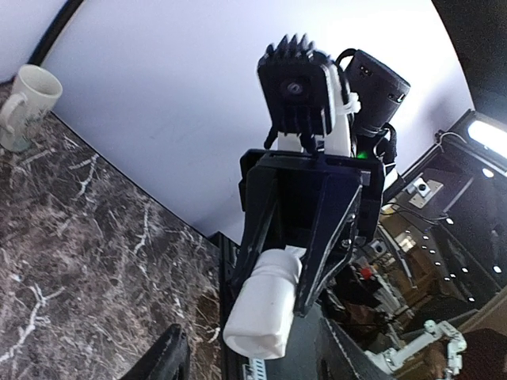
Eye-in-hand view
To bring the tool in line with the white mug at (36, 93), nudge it left.
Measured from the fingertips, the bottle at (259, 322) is 1 cm away.
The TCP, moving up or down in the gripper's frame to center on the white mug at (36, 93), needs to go 10 cm up.
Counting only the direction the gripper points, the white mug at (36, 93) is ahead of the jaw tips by 29 cm.
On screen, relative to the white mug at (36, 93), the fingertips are lower.
